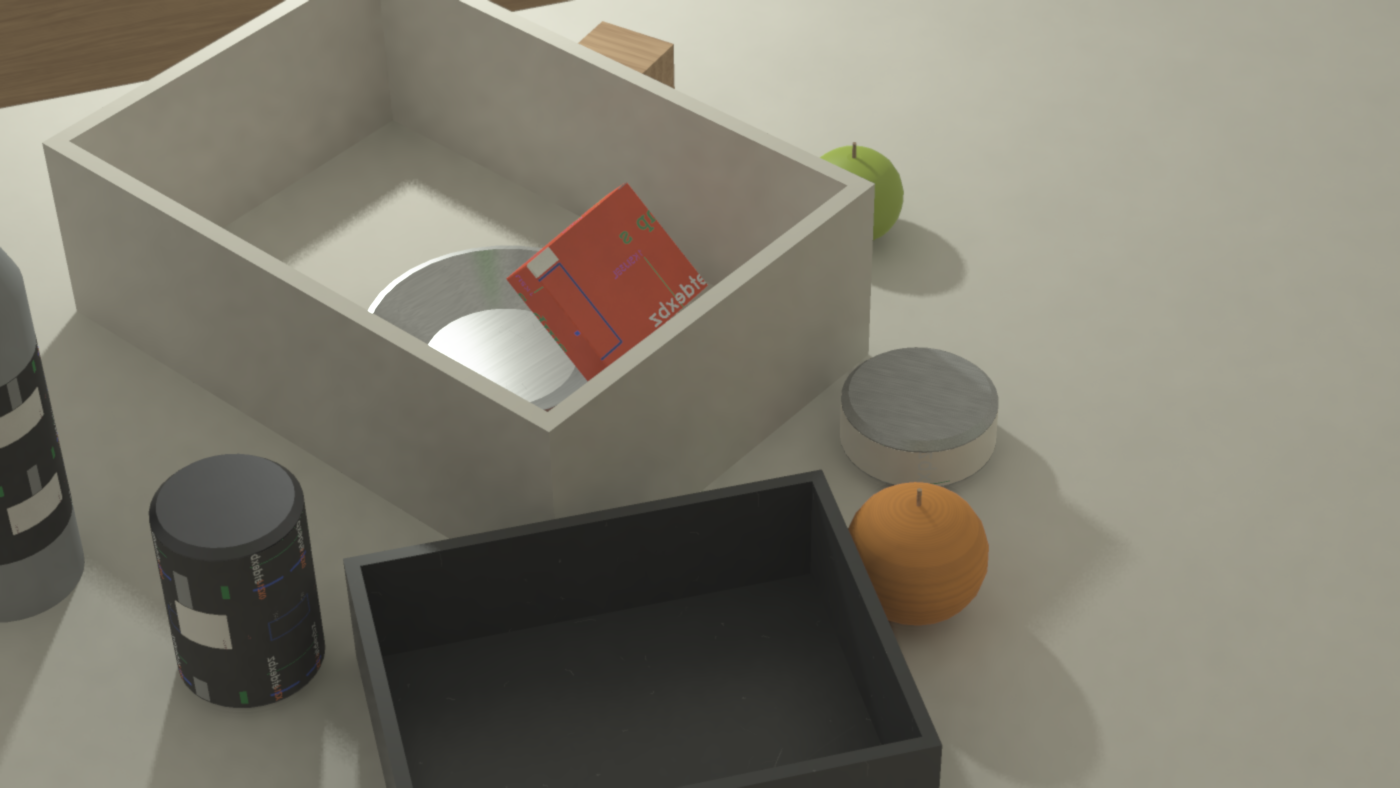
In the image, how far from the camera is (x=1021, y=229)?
1.653 meters

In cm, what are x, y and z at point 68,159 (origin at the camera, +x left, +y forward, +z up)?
(34.7, 151.6, 12.9)

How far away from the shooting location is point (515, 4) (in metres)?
3.183

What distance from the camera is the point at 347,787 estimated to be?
1327 mm

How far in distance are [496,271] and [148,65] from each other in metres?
1.610

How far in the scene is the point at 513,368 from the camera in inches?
61.03

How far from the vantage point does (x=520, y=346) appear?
1565 millimetres

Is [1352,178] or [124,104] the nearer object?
[124,104]

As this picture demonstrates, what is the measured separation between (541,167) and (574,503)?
338mm

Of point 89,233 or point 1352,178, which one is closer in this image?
point 89,233

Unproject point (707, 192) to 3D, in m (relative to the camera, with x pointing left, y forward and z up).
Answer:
(-0.004, 1.570, 0.115)

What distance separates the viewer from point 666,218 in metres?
1.608

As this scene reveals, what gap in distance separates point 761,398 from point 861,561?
17.4 cm

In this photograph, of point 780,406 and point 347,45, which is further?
point 347,45

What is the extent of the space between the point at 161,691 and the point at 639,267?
349 millimetres

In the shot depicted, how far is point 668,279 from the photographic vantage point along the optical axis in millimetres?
1520

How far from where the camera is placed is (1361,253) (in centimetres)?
163.1

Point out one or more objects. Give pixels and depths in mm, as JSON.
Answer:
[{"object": "box", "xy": [607, 281], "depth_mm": 1502}]
